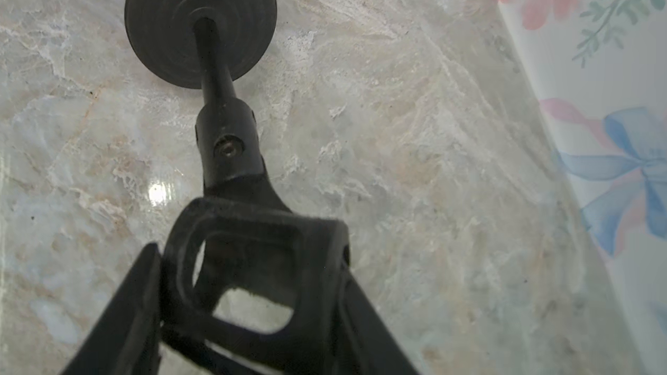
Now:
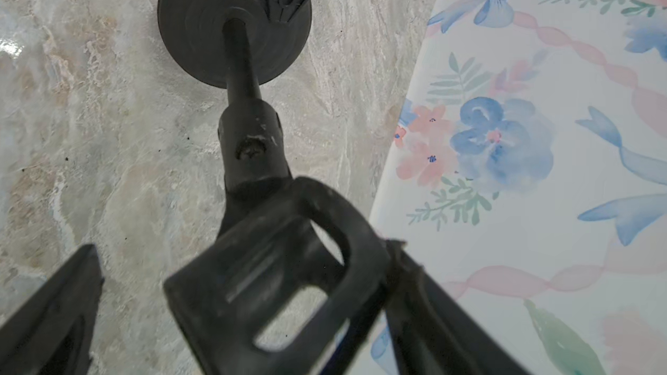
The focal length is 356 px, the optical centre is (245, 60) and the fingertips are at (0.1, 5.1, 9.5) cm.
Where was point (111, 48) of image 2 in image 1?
[136, 160]
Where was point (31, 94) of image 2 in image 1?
[97, 248]
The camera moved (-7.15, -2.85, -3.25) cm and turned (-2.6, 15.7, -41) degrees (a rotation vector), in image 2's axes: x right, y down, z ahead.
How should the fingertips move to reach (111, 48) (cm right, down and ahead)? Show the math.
Same point in image 1: (136, 160)
Lens distortion: small
Corrected for the turn = (136, 160) rotated by (2.6, -15.7, 41) degrees = (-16, 11)
Disparity in x = -16 − 111 = -127 px
Pixels from centre = -16 − 245 = -261 px
Depth = (focal length × move right − pixels from centre × move ahead) ÷ disparity = (356 × (-7.15) − (-261) × (-3.25)) ÷ (-127) = (-2545.4 − 848.25) ÷ (-127) = -3393.65 ÷ (-127) = 26.7 cm
Right of the camera = (x − centre x) × depth ÷ focal length = (111 − 245) × 26.7 ÷ 356 = -10.0 cm
Down from the camera = (y − centre y) × depth ÷ focal length = (48 − 60) × 26.7 ÷ 356 = -0.9 cm
Offset = (right, down, depth) − fingertips = (-10.0, -0.9, 26.7) − (0.1, 5.1, 9.5) = (-10.1, -6.0, 17.2) cm
Is that point where the fingertips would close? no
